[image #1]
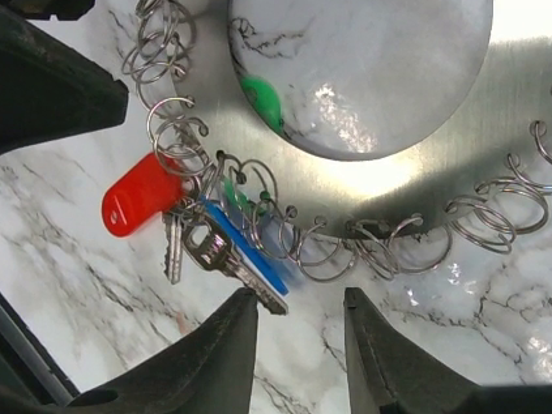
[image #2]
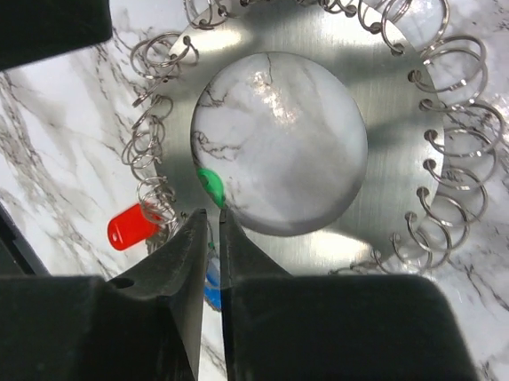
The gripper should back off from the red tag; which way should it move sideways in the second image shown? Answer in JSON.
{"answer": "right"}
